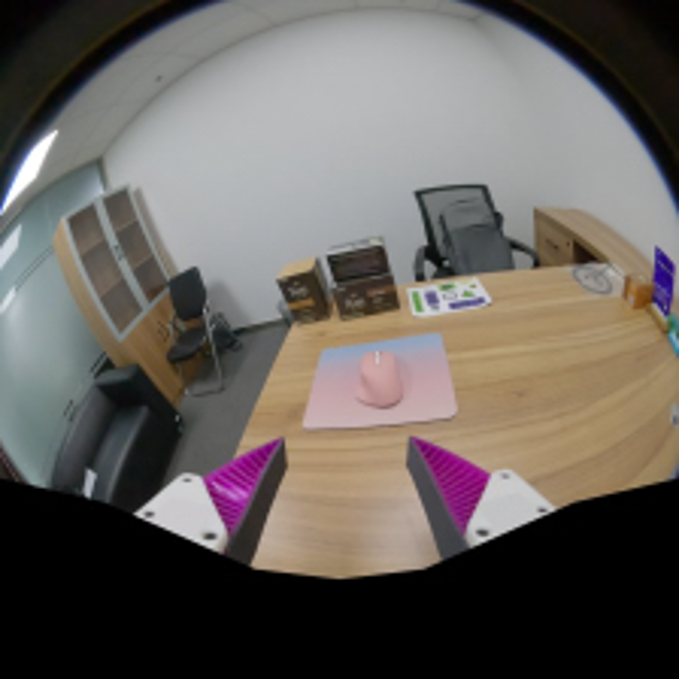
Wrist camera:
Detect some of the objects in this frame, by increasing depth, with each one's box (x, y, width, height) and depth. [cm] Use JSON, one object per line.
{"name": "pink computer mouse", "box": [358, 352, 45, 57], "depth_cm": 43.2}
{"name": "pink blue mouse pad", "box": [303, 333, 155, 97], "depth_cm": 46.0}
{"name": "dark brown box", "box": [327, 236, 64, 46], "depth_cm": 57.5}
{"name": "white printed paper sheet", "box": [406, 276, 85, 42], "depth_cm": 60.4}
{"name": "dark brown box", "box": [333, 273, 67, 48], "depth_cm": 62.1}
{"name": "dark brown box", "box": [276, 258, 54, 66], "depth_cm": 64.3}
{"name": "black chair", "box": [412, 185, 128, 97], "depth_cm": 107.6}
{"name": "black chair", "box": [167, 267, 57, 130], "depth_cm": 180.6}

